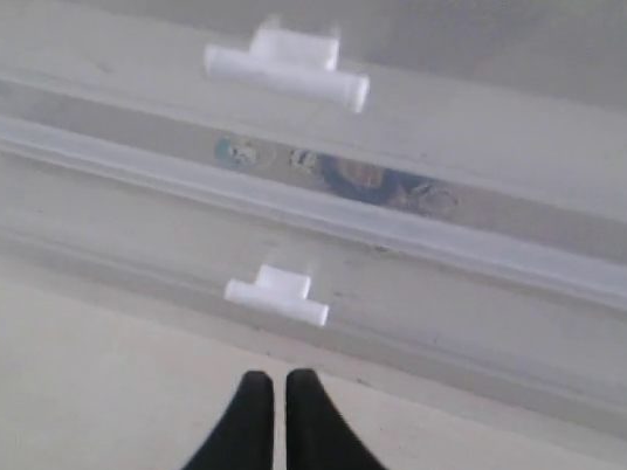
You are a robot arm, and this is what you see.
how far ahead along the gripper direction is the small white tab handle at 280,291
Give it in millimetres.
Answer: 46 millimetres
